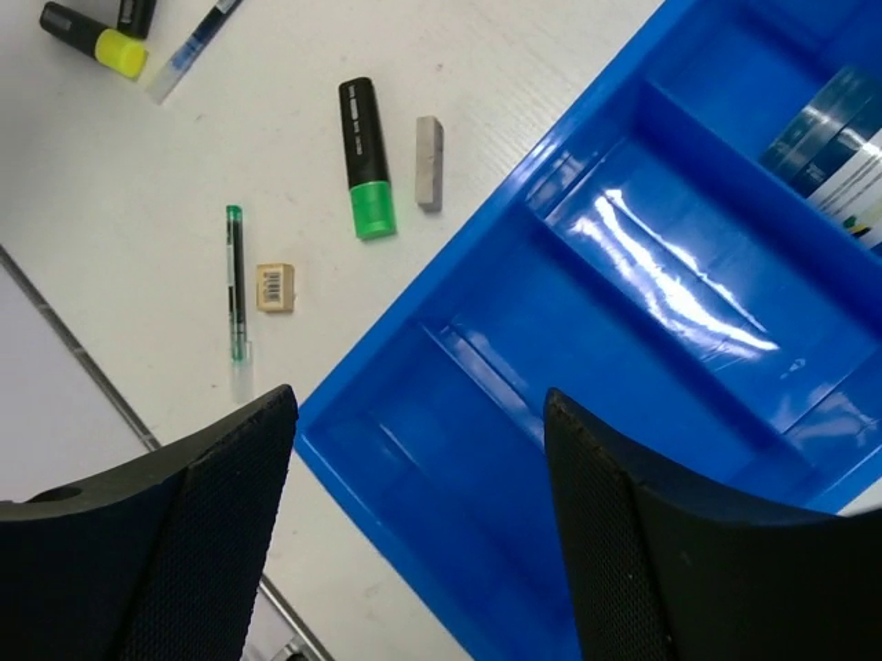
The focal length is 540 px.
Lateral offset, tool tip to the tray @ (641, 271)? 12.1 cm to the right.
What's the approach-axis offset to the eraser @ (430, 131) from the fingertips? 22.6 cm more.
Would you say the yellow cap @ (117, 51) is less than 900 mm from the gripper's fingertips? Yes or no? Yes.
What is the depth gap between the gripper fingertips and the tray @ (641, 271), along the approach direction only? 14.6 cm along the approach axis.
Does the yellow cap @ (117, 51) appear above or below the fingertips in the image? The yellow cap @ (117, 51) appears above the fingertips in the image.
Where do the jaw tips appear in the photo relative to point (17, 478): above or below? In the photo, the jaw tips are above point (17, 478).
